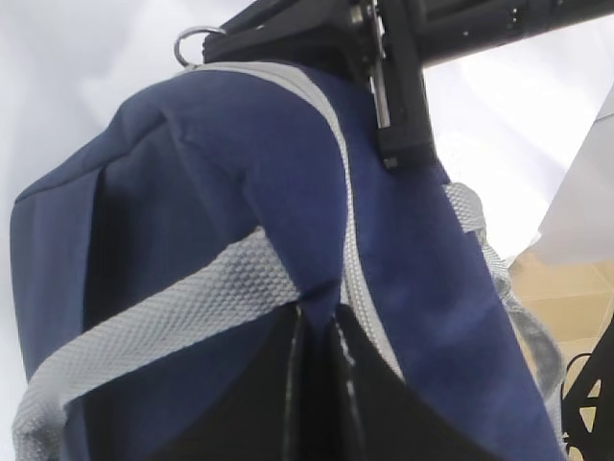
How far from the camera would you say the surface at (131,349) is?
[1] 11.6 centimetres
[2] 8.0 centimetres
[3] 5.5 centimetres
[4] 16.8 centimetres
1

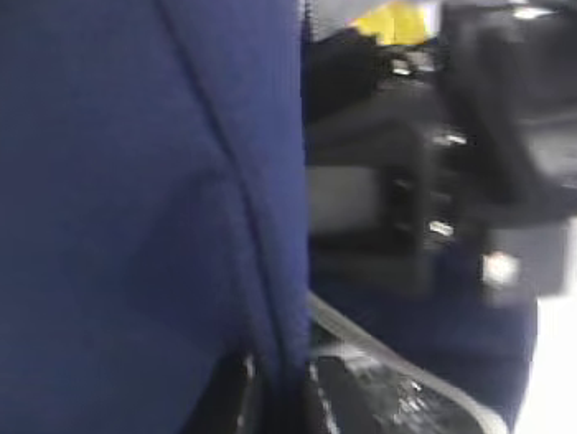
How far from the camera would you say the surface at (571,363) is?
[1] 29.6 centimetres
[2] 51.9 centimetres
2

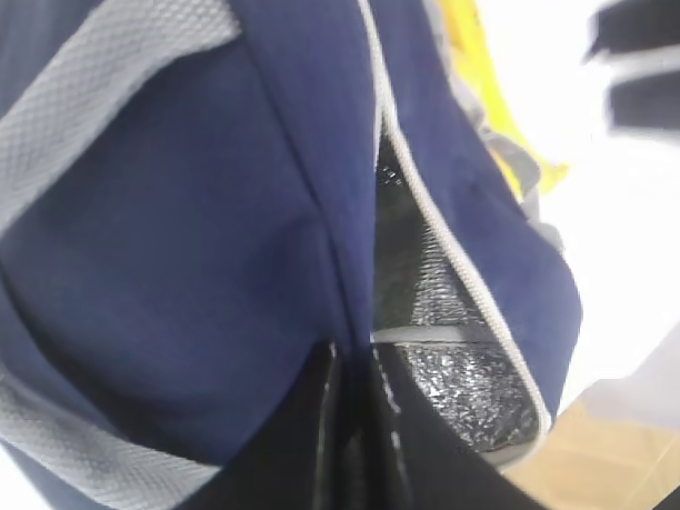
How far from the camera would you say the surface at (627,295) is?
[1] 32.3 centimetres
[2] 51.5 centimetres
2

